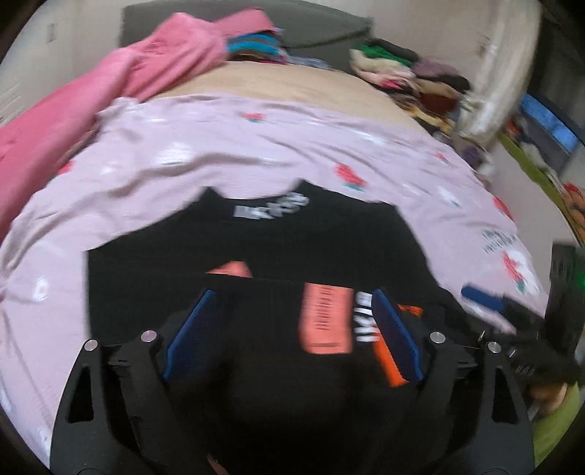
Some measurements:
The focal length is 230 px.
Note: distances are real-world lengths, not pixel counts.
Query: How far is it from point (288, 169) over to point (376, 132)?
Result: around 37cm
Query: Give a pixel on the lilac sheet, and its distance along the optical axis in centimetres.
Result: (219, 145), 34cm
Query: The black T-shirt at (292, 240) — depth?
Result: around 24cm
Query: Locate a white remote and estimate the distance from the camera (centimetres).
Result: not in this picture
